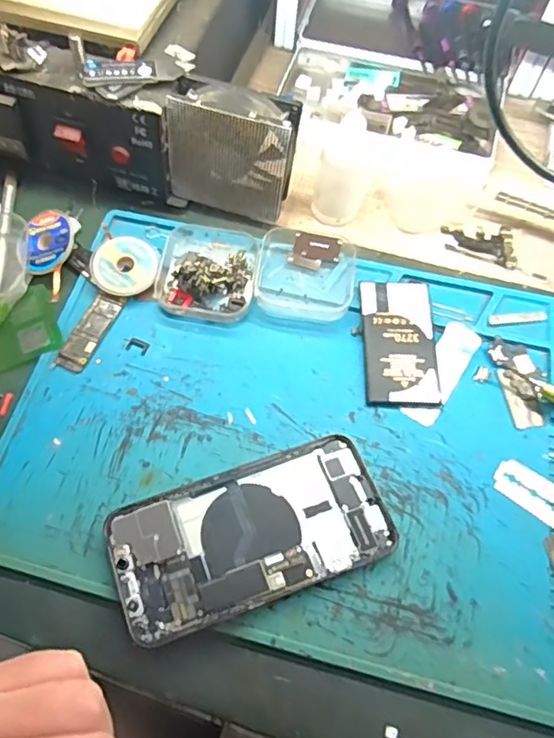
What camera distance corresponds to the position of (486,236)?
1.403ft

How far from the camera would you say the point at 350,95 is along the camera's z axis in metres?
0.486

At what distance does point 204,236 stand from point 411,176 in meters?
0.171

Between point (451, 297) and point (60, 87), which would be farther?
point (451, 297)

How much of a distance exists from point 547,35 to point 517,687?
19.19 inches

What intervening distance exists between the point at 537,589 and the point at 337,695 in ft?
0.382

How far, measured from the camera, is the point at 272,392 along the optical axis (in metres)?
0.352

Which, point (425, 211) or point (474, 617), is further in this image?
point (425, 211)

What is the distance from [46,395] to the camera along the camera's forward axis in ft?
1.117

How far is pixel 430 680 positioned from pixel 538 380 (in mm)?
183

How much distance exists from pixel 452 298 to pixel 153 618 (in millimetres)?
267

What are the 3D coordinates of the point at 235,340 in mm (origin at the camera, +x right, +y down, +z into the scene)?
(-27, -18, 364)

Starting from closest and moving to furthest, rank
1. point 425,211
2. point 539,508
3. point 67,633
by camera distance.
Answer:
1. point 67,633
2. point 539,508
3. point 425,211

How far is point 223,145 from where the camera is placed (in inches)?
14.26

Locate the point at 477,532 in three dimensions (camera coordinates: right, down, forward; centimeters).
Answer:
(10.7, 8.8, 32.6)

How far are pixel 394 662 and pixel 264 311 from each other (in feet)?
0.682

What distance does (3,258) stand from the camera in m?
0.381

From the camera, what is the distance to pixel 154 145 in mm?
368

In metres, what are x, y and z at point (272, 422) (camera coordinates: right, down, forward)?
(-0.003, 0.031, 0.344)

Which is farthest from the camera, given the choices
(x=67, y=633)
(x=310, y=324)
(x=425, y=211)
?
(x=425, y=211)

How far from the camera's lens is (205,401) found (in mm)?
345

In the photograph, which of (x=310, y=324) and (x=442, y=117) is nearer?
(x=310, y=324)

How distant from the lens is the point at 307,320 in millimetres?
373
